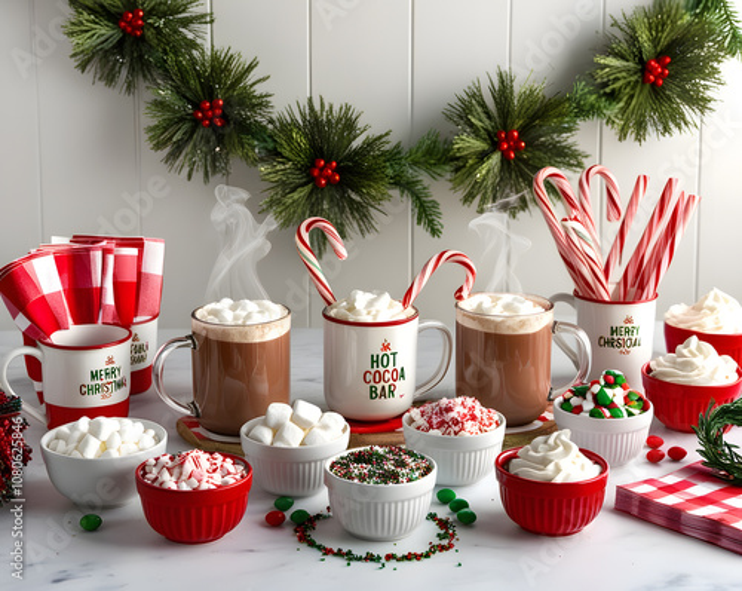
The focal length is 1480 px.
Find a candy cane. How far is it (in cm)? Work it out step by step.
Position in the image: (647, 241)
Endpoints: (621, 299), (675, 178)
Size in pixels = √((675 − 621)² + (299 − 178)²) = 133 px
Physical size ≈ 14.7 cm
Distance from the camera = focal length × physical size ÷ size in pixels = 1480 × 14.7 ÷ 133 = 163.6 cm
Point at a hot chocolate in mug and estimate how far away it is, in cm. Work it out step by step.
Position in the image: (232, 370)
Endpoints: (162, 398), (290, 346)
Size in pixels = √((290 − 162)² + (398 − 346)²) = 138 px
Physical size ≈ 13.7 cm
Distance from the camera = focal length × physical size ÷ size in pixels = 1480 × 13.7 ÷ 138 = 146.9 cm
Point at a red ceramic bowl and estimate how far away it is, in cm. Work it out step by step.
Position in the image: (195, 508)
Endpoints: (144, 513), (247, 502)
Size in pixels = √((247 − 144)² + (513 − 502)²) = 104 px
Physical size ≈ 8.7 cm
Distance from the camera = focal length × physical size ÷ size in pixels = 1480 × 8.7 ÷ 104 = 123.8 cm
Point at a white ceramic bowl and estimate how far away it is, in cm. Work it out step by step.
Position in the image: (100, 472)
Endpoints: (52, 481), (163, 452)
Size in pixels = √((163 − 52)² + (481 − 452)²) = 115 px
Physical size ≈ 10.2 cm
Distance from the camera = focal length × physical size ÷ size in pixels = 1480 × 10.2 ÷ 115 = 131.3 cm
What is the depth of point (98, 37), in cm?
195.5
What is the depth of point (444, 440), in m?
1.36
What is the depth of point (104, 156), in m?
2.08
